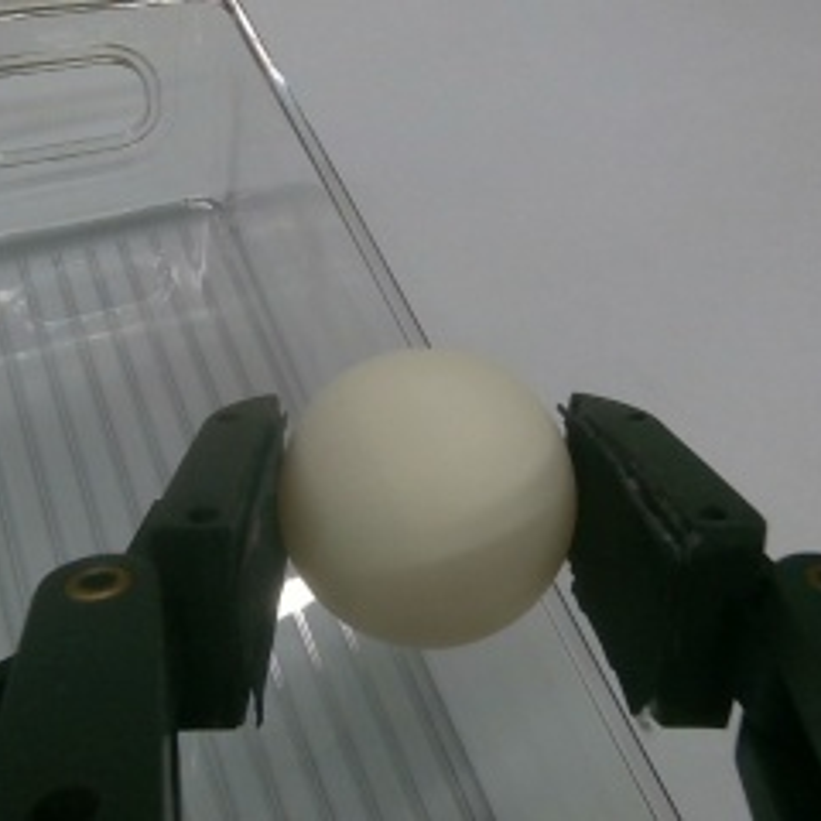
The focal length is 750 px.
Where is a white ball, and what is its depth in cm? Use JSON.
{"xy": [425, 494], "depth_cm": 8.7}
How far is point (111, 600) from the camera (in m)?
0.067
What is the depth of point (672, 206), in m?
0.286
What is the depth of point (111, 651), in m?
0.060
